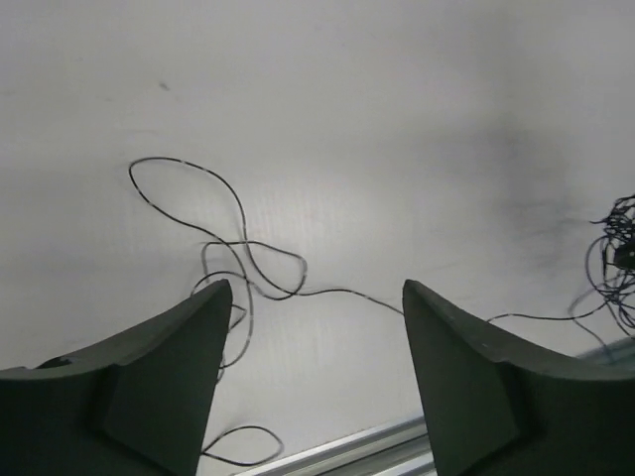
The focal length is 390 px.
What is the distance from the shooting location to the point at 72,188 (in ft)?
0.768

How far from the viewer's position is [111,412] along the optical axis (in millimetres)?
65

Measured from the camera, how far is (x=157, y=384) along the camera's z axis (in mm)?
83

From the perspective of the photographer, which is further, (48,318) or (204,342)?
(48,318)

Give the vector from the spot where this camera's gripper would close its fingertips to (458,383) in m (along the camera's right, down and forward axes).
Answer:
(0.036, 0.013, -0.063)

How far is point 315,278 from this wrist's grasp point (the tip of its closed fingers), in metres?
0.143

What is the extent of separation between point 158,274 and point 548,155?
1.210 ft

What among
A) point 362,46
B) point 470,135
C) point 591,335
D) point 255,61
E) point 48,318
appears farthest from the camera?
point 591,335

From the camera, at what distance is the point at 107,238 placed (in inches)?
9.52

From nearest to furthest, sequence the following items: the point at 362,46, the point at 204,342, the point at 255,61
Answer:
the point at 204,342 → the point at 255,61 → the point at 362,46

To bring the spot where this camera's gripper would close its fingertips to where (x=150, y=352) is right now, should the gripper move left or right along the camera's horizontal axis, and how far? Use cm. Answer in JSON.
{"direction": "left", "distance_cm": 3.1}

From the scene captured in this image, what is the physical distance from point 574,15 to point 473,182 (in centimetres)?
21.3

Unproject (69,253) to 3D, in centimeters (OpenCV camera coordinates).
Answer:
(-14.4, 0.3, 23.5)

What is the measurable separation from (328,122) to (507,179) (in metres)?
0.184

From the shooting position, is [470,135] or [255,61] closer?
[255,61]

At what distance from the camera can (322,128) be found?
0.287 metres

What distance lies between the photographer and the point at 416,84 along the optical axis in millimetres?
314

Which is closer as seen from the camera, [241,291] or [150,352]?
[150,352]

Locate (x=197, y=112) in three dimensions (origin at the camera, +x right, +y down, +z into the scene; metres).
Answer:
(-0.073, -0.090, 0.257)

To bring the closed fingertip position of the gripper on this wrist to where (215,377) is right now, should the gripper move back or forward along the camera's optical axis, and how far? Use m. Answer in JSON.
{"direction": "back", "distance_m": 0.023}

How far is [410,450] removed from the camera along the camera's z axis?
0.337m

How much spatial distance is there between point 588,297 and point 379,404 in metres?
0.270

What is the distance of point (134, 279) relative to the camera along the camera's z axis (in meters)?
0.248

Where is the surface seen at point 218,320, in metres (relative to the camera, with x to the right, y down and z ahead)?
(-0.030, 0.024, 0.130)

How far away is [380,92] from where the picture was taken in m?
0.302

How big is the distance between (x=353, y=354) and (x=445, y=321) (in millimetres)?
220

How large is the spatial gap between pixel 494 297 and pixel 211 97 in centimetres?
29.6
